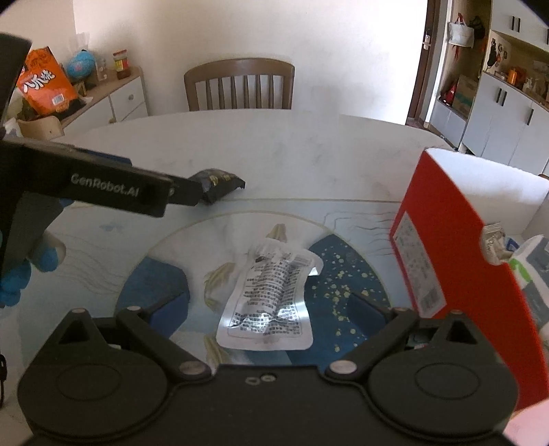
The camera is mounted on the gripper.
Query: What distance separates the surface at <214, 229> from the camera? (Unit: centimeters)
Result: The surface at <214, 229> sits about 23.9 cm away.
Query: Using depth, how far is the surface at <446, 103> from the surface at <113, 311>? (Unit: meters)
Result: Straight line: 2.583 m.
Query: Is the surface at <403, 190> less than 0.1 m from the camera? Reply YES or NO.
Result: NO
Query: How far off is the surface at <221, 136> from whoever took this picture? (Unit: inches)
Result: About 14.6 in from the camera.
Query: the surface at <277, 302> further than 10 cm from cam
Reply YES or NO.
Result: YES
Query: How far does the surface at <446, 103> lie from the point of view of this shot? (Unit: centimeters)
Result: It's about 158.2 cm away.
